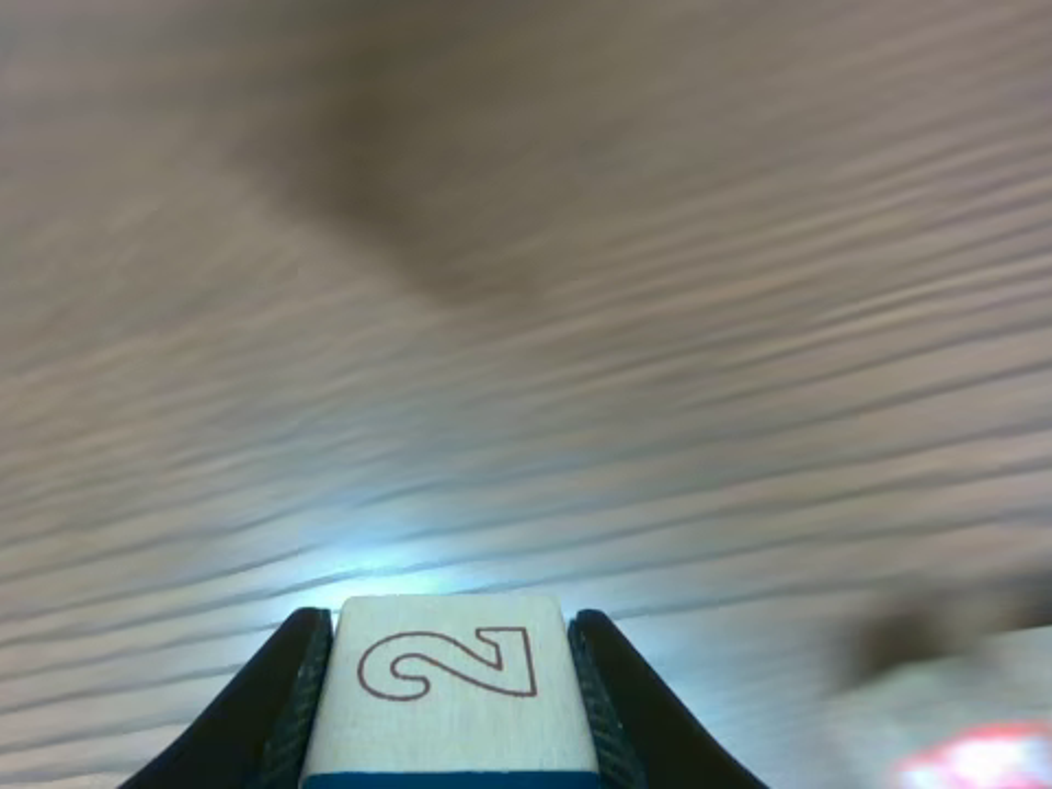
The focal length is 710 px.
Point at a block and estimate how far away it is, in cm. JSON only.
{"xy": [450, 711], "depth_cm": 7.2}
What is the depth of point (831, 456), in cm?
20.1
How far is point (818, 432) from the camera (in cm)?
20.0
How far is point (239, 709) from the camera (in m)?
0.066
